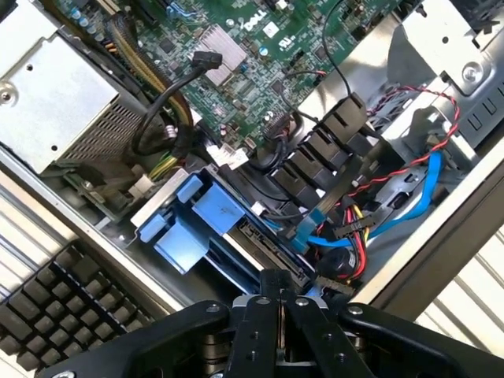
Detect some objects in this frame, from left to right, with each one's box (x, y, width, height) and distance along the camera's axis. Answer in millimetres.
1. silver heat sink: [0, 0, 146, 174]; 166 mm
2. black keyboard: [0, 245, 154, 126]; 305 mm
3. green motherboard: [130, 0, 271, 148]; 320 mm
4. black cable connector: [191, 50, 32, 20]; 258 mm
5. silver heat sink: [195, 24, 51, 63]; 302 mm
6. black cable connector: [315, 276, 41, 20]; 191 mm
7. black cable connector: [333, 216, 43, 24]; 160 mm

